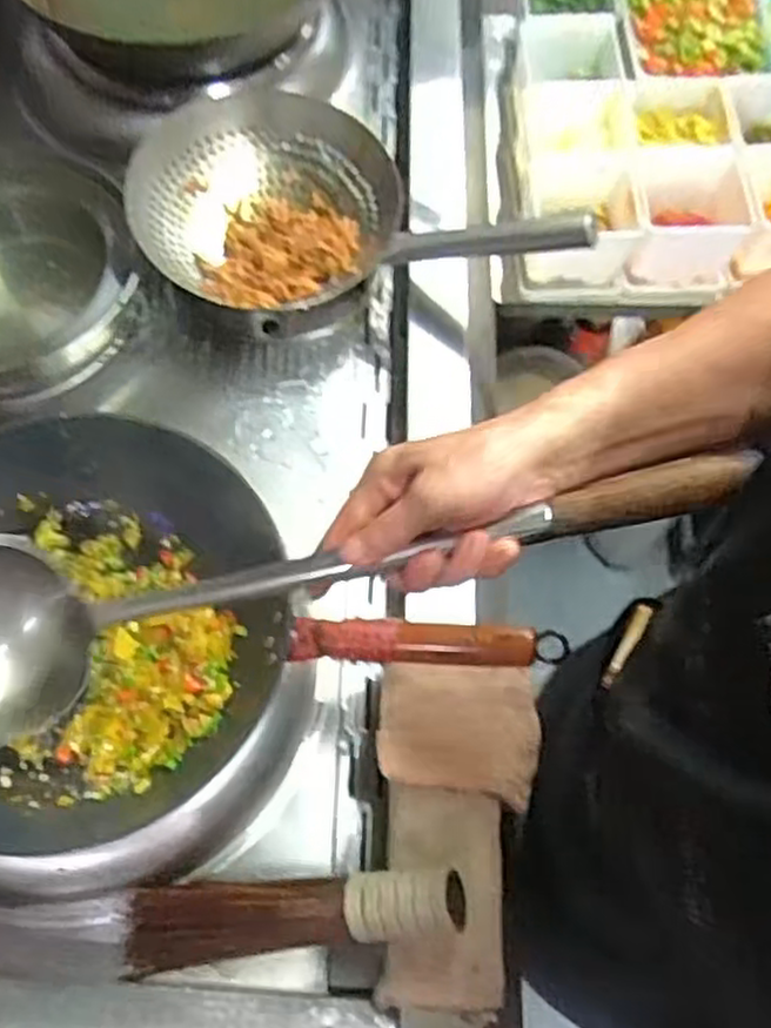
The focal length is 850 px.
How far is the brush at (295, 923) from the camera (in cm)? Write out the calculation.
Opposite edges: (123, 940), (465, 892)
Physical span across the view: about 27.1 cm
Apparent span = sqrt((465 - 123)^2 + (940 - 892)^2) = 345 px
Distance from the camera = focal length * physical span / apparent span = 850 * 27.1 / 345 = 66.8 cm
